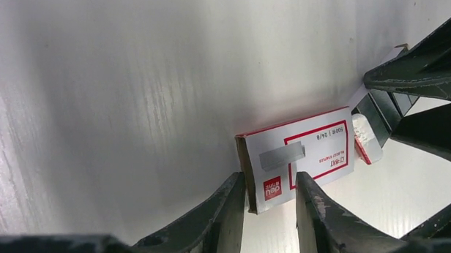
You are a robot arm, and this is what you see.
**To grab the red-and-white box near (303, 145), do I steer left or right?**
right

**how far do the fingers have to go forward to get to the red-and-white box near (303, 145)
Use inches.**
0.6 inches

